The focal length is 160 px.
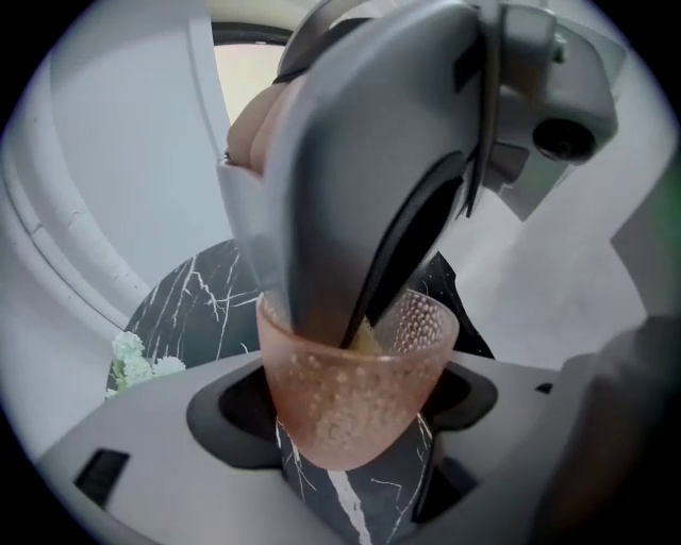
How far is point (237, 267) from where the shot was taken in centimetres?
32.3

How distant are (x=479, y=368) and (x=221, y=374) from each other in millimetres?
99

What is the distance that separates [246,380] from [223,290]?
0.310 meters

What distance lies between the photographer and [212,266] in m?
0.334

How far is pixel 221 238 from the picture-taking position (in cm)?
69.4

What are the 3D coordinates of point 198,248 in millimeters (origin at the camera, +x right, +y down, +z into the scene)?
(-672, -102, 596)

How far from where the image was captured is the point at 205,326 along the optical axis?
230mm

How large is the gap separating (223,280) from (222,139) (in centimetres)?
68.3

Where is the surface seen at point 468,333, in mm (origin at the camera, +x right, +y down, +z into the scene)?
(187, 94, 194)

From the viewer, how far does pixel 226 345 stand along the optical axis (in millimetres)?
208

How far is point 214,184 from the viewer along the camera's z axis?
56.0 centimetres

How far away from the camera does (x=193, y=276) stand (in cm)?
31.7

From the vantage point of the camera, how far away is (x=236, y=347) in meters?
0.207

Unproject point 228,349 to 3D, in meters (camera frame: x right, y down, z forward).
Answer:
(-0.178, 0.123, 0.204)

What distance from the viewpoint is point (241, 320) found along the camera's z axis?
0.237m
